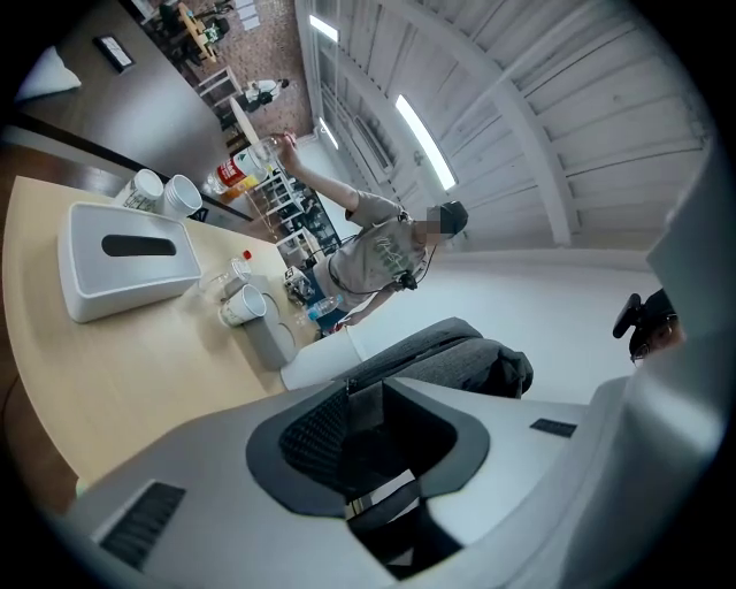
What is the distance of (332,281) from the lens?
3.306 ft

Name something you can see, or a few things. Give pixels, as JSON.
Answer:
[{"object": "backpack", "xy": [460, 358]}]

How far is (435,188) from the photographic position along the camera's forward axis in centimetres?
241.4

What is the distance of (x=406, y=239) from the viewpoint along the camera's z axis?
87.1cm

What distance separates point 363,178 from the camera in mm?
4544

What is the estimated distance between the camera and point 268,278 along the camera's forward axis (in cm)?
66.4

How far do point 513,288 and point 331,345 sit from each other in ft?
4.838

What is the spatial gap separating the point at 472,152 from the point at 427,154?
630 mm

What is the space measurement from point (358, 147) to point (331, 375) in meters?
4.910

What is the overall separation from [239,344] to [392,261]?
2.502ft

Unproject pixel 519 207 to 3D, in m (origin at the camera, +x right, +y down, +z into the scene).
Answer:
(1.698, -0.898, 1.425)

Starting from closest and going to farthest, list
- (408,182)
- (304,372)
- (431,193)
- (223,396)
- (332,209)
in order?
(223,396), (304,372), (431,193), (408,182), (332,209)

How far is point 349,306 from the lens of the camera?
1.060m

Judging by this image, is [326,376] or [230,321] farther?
[326,376]

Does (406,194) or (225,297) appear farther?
(406,194)

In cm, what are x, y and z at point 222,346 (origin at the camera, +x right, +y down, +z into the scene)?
(-28.8, 11.7, 28.6)

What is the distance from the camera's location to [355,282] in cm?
98.0

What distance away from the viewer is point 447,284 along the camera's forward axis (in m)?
1.842
